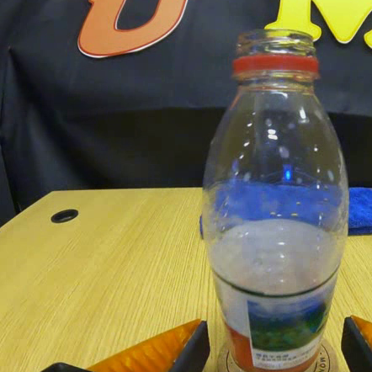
**The surface at 329,91 vs the surface at 251,222: is the first one nearer the camera? Yes or no?**
no

**What's the camera's distance to the surface at 186,301, in inches?**
9.2

**please estimate depth for the surface at 233,180
Use inches.**
3.4

**what is distance of the surface at 90,70 to the camera
Use inches.**
20.4

**For this image, determine the depth of the surface at 227,170. Use inches.**
3.5

**Taking depth into account, what's the distance between the surface at 329,91 and the surface at 227,170, in inches?**
17.2

**Find the distance between the surface at 200,272 and the camera. Use inches.**
10.9

**what's the real distance the surface at 186,301 to the surface at 90,70
Use inches.**
21.4

